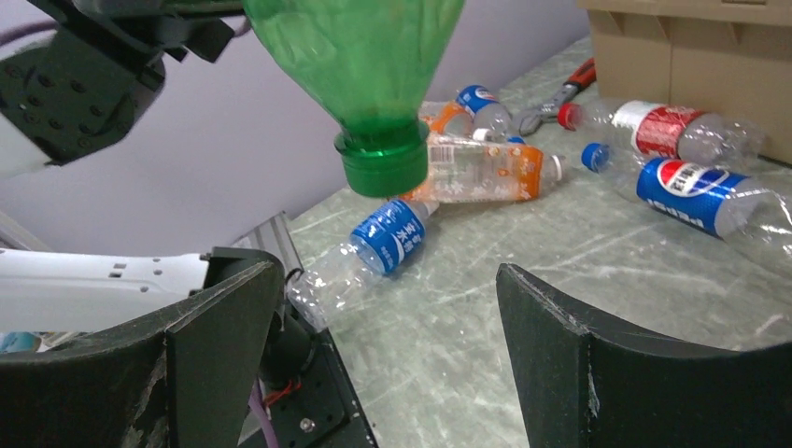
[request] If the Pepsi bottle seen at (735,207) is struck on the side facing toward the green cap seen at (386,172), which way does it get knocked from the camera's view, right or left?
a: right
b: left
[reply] a
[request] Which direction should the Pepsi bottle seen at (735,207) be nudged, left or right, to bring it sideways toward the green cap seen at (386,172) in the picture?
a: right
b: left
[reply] b
